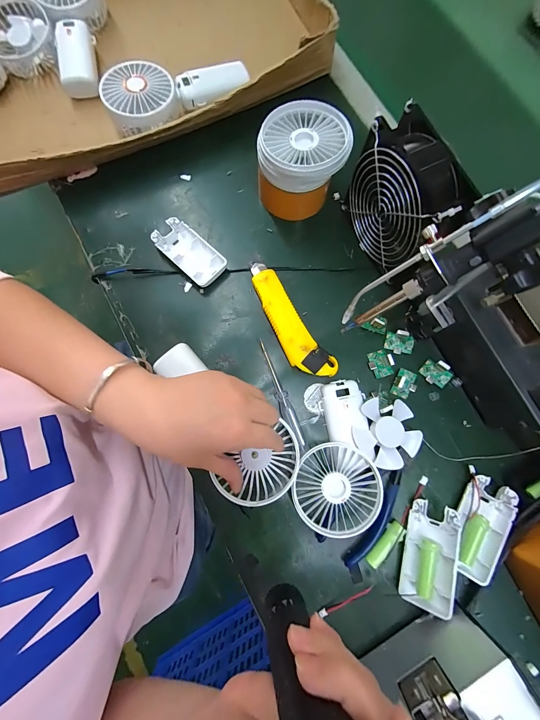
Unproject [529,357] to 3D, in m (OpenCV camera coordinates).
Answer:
(0.237, -0.002, 0.265)

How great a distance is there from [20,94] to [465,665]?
30.72 inches

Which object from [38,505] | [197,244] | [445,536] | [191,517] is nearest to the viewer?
[38,505]

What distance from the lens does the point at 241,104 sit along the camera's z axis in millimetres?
382

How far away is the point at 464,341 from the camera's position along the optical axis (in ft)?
1.042

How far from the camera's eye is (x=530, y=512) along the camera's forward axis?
28.0 cm

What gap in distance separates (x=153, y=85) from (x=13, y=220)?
1298mm

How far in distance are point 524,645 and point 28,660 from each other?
0.412 meters

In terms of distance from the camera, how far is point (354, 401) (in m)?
0.312

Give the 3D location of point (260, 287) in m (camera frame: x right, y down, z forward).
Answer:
(-0.011, -0.084, 0.334)

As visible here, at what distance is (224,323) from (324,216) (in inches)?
7.52

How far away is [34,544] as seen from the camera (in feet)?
0.627

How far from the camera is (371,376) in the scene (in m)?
0.327

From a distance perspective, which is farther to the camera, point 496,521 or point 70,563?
point 496,521

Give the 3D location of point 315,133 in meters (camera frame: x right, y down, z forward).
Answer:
(0.045, -0.227, 0.291)

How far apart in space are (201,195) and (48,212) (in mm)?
1239

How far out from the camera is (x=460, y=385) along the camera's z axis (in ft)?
1.060

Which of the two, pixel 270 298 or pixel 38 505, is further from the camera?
pixel 270 298

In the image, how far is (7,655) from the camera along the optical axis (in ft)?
0.536

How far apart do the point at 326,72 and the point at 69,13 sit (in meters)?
0.345

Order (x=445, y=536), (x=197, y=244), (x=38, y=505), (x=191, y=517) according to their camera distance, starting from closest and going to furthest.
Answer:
1. (x=38, y=505)
2. (x=445, y=536)
3. (x=197, y=244)
4. (x=191, y=517)

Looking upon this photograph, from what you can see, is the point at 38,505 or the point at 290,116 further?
the point at 290,116

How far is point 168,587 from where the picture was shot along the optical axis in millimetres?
358
